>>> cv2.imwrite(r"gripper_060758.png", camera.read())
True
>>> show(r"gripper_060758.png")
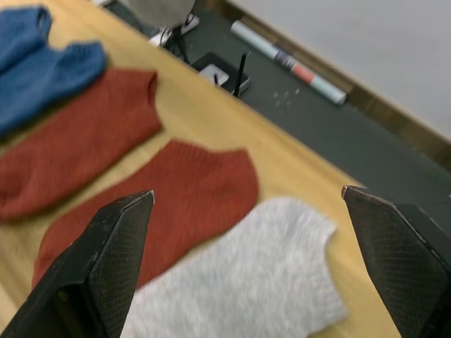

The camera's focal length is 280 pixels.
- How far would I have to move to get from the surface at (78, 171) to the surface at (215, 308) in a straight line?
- ~15.6 centimetres
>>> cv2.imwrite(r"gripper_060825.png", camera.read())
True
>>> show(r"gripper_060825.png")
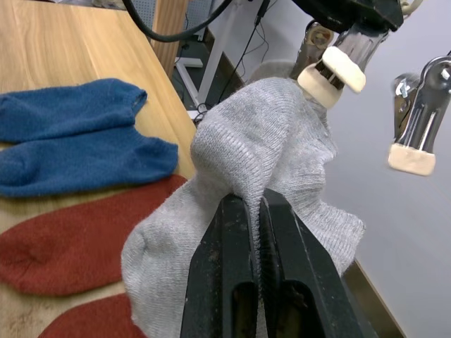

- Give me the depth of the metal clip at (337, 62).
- The metal clip at (337, 62) sits about 12.9 centimetres away.
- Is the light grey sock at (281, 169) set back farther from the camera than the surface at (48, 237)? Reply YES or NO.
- NO.
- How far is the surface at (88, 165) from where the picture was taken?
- 27.3 centimetres.
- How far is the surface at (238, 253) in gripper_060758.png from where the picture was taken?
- Close to 21.2 centimetres.
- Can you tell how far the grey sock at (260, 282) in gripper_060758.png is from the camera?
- 20.1 centimetres or so.
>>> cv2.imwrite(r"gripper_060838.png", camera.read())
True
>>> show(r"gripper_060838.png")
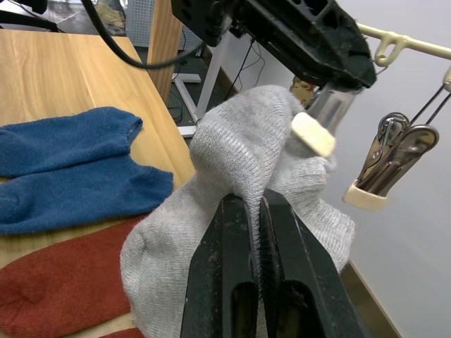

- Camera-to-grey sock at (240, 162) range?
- Roughly 9.3 centimetres from the viewpoint.
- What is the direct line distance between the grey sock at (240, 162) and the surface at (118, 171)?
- Roughly 25.5 centimetres in a straight line.
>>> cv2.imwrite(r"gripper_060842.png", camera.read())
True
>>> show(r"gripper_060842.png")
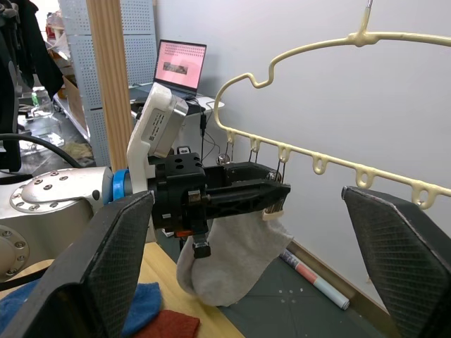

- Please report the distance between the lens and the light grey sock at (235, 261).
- 34.3 centimetres or so.
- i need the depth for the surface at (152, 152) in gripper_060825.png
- That's 31.3 centimetres.
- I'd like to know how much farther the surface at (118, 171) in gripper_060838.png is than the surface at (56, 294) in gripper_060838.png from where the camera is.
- 9.7 centimetres, approximately.
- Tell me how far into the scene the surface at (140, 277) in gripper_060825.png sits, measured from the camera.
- Around 11.4 centimetres.
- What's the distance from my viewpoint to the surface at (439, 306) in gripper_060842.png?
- The depth is 6.2 centimetres.
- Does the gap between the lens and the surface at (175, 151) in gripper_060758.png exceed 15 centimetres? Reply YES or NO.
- YES.
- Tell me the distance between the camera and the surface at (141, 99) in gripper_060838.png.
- I'd say 42.4 centimetres.
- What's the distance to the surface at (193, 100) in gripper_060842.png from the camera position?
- Estimated at 122.0 centimetres.
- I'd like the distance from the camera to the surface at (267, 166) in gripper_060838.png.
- Approximately 9.4 centimetres.
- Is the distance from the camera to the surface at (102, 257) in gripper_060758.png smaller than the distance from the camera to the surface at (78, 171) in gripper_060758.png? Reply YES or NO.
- YES.
